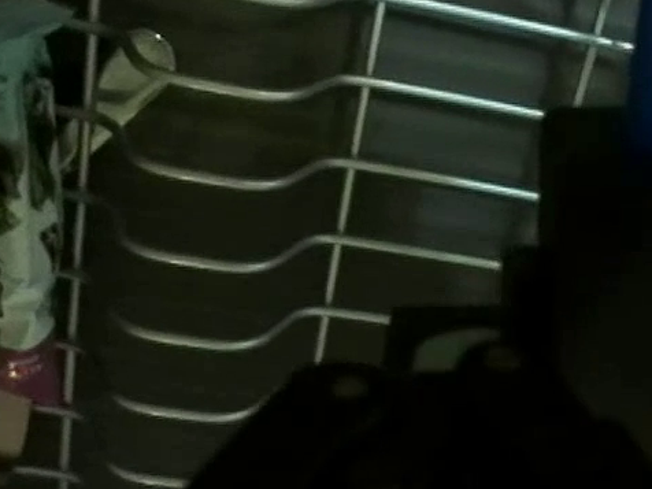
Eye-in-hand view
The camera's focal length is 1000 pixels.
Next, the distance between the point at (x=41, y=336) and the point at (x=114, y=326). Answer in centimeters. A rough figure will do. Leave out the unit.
4

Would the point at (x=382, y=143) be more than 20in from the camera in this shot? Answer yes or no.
no

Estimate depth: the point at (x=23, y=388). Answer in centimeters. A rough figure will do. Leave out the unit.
35

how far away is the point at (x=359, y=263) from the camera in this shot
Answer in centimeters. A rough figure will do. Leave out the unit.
38

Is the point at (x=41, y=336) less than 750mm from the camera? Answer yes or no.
yes

